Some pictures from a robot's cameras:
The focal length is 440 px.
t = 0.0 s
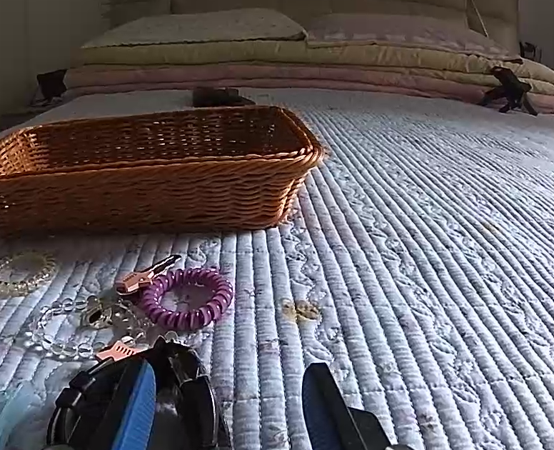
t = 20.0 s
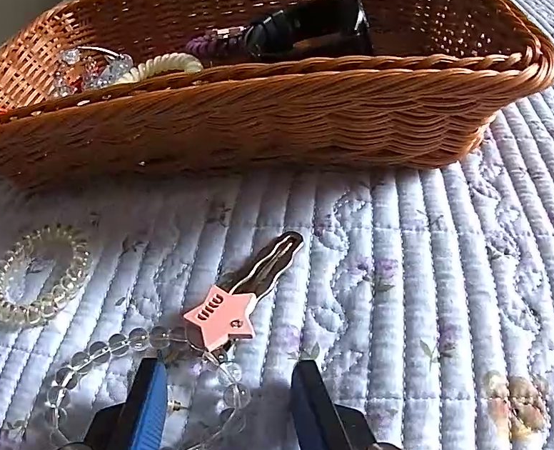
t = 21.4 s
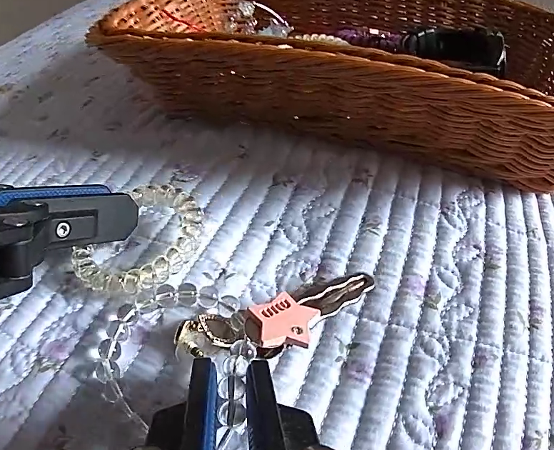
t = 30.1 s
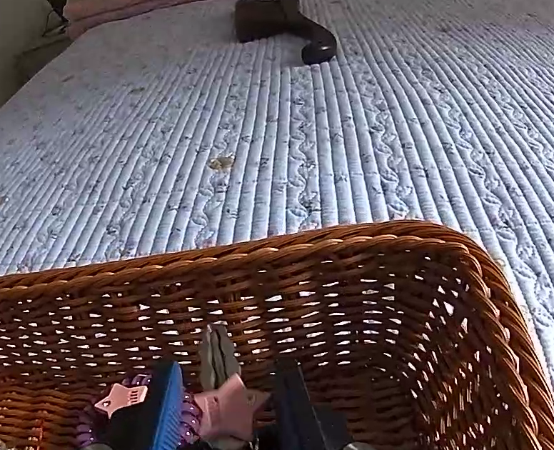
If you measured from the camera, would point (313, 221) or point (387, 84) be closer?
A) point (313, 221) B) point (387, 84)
A) point (313, 221)
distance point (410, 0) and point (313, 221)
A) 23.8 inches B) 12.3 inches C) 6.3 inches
A) 23.8 inches
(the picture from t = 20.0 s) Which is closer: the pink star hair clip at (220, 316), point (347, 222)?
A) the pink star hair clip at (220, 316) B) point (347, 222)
A) the pink star hair clip at (220, 316)
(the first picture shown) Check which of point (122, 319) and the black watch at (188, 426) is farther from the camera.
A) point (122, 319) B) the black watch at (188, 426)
A) point (122, 319)
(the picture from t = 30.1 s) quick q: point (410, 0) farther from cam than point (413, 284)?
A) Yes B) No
A) Yes
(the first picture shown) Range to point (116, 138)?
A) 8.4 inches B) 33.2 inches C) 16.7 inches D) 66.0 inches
C) 16.7 inches
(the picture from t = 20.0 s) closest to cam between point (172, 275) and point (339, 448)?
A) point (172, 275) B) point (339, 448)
B) point (339, 448)
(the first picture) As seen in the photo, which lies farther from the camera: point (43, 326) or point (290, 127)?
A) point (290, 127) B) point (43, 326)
A) point (290, 127)
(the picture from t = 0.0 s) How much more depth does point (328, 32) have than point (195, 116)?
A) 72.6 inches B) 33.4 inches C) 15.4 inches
B) 33.4 inches
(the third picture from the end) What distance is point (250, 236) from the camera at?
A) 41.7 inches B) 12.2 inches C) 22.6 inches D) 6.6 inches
D) 6.6 inches
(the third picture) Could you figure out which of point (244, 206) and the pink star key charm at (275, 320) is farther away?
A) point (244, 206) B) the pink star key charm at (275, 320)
A) point (244, 206)
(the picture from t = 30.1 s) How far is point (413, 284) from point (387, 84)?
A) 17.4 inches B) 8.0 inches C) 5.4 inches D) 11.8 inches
D) 11.8 inches
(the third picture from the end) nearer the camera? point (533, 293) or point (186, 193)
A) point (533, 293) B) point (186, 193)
A) point (533, 293)
